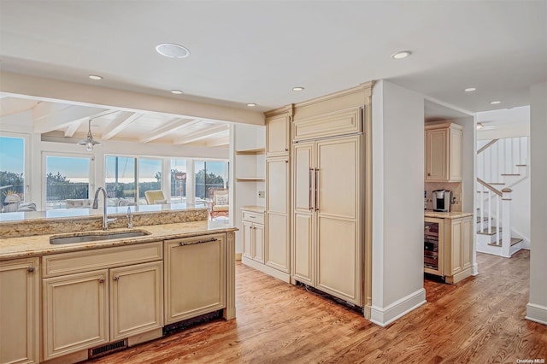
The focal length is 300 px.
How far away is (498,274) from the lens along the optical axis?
445 cm

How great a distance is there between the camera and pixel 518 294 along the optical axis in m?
3.68

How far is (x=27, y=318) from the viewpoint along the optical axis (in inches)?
83.9

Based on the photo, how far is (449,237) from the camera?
408 centimetres

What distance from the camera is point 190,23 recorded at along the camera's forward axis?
6.10 ft

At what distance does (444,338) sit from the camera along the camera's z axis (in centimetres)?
269

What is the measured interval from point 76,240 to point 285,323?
2.11m

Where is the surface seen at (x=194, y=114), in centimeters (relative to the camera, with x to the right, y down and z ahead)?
(-99, -84, 380)

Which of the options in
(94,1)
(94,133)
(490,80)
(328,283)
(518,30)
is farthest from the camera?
(94,133)

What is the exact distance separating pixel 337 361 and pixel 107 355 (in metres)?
1.83

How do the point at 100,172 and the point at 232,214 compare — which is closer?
the point at 232,214

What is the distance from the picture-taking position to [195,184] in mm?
10039

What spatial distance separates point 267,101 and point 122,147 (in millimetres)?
6082

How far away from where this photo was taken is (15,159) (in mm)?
6645

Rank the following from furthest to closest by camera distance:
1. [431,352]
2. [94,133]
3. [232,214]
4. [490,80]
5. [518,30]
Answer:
[94,133] > [232,214] > [490,80] > [431,352] > [518,30]

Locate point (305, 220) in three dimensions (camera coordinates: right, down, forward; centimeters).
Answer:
(41, 48, 384)

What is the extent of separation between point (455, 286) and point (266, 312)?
2588mm

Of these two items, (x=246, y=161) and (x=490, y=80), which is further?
(x=246, y=161)

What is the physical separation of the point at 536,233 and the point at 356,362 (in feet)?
7.43

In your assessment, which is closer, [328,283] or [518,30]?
[518,30]

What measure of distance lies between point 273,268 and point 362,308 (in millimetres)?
1527

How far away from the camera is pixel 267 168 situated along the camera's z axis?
4.49 meters

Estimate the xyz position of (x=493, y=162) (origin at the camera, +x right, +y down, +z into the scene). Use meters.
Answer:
(4.99, -0.44, 6.88)
